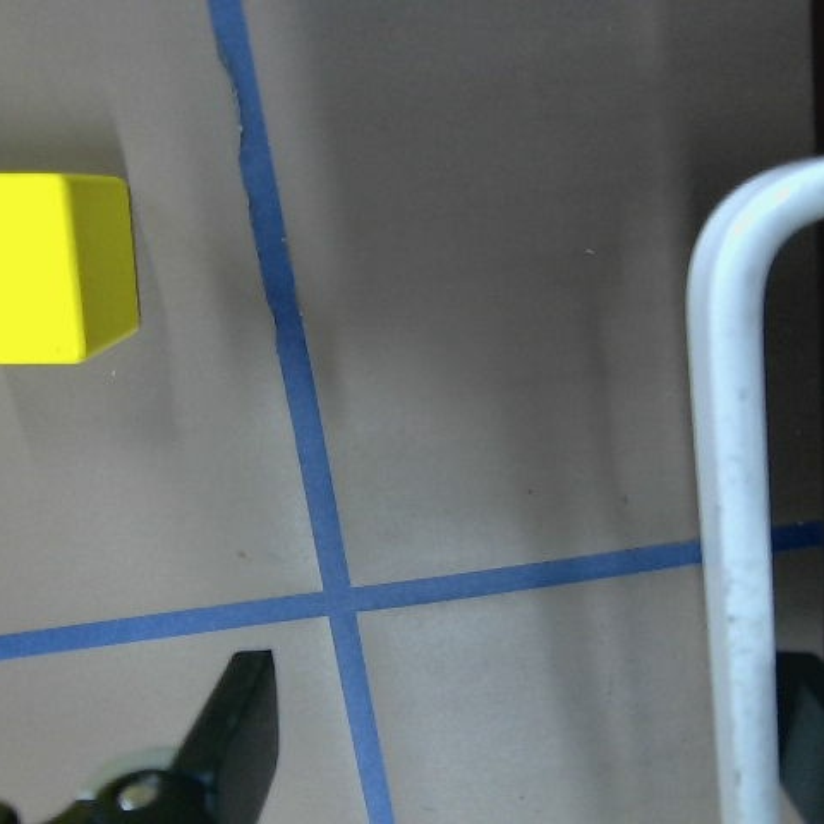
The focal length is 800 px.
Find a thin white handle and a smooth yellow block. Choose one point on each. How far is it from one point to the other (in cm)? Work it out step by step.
Thin white handle: at (733, 517), depth ~ 13.5 cm
Smooth yellow block: at (11, 266), depth ~ 20.6 cm
Offset across the image ~ 16.9 cm
Depth offset = 20.6 - 13.5 = 7.1 cm
Total distance = sqrt(offset across the image**2 + depth offset**2) = sqrt(16.9**2 + 7.1**2) = 18.3 cm
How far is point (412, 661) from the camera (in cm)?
30.2
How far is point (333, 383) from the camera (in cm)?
27.2
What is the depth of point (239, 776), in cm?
11.9
